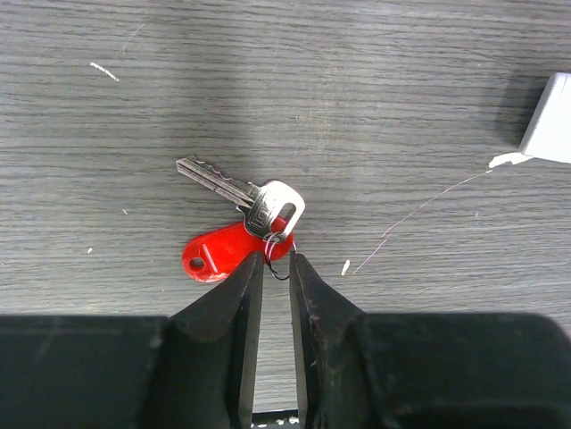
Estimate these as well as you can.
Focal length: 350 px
What is the fingertip distance to the red-tagged key (centimeters)?

2.6 centimeters.

